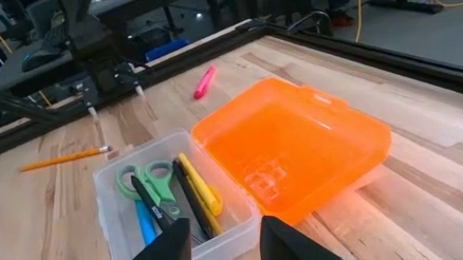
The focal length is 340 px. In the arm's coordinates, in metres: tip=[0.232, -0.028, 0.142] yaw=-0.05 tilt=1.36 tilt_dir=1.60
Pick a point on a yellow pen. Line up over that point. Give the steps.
Yellow pen: at (214, 203)
Spot straight below the gripper: below the image
Offset right in the image ≈ -0.039 m
Offset up in the image ≈ 0.188 m
Image right, in the arm's axes = (cos(yaw), sin(yaw)) = (cos(-0.05), sin(-0.05)) = (0.999, -0.050)
Image up, in the arm's axes = (-sin(yaw), cos(yaw)) = (0.050, 0.999)
Move = offset right × image right + offset up × image up = -0.039 × (0.999, -0.050) + 0.188 × (0.050, 0.999) = (-0.030, 0.190) m
New position = tip + move = (0.232, -0.028) + (-0.030, 0.190) = (0.202, 0.162) m
Distance to move = √((-0.030)² + 0.190²) = 0.192 m
Lined up to begin with (within 0.02 m)? 0.192 ≥ 0.02, so no
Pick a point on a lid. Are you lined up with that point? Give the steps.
Lid: at (292, 143)
Spot straight below the gripper: below the image
Offset right in the image ≈ 0.057 m
Offset up in the image ≈ 0.266 m
Image right, in the arm's axes = (cos(yaw), sin(yaw)) = (cos(-0.05), sin(-0.05)) = (0.999, -0.050)
Image up, in the arm's axes = (-sin(yaw), cos(yaw)) = (0.050, 0.999)
Move = offset right × image right + offset up × image up = 0.057 × (0.999, -0.050) + 0.266 × (0.050, 0.999) = (0.070, 0.263) m
New position = tip + move = (0.232, -0.028) + (0.070, 0.263) = (0.302, 0.235) m
Distance to move = √(0.070² + 0.263²) = 0.272 m
Lined up (within 0.02 m)? 0.272 ≥ 0.02, so no
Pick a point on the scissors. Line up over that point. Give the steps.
Scissors: at (155, 182)
Spot straight below the gripper: below the image
Offset right in the image ≈ -0.104 m
Offset up in the image ≈ 0.243 m
Image right, in the arm's axes = (cos(yaw), sin(yaw)) = (cos(-0.05), sin(-0.05)) = (0.999, -0.050)
Image up, in the arm's axes = (-sin(yaw), cos(yaw)) = (0.050, 0.999)
Move = offset right × image right + offset up × image up = -0.104 × (0.999, -0.050) + 0.243 × (0.050, 0.999) = (-0.092, 0.248) m
New position = tip + move = (0.232, -0.028) + (-0.092, 0.248) = (0.140, 0.220) m
Distance to move = √((-0.092)² + 0.248²) = 0.265 m
Lined up to begin with (within 0.02 m)? 0.265 ≥ 0.02, so no
